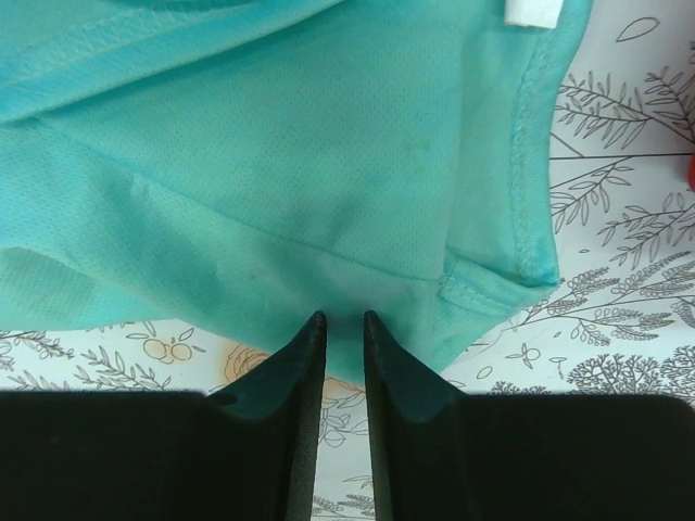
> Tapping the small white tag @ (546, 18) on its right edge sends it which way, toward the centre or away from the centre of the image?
Toward the centre
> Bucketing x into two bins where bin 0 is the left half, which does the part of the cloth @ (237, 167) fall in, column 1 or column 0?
Column 0
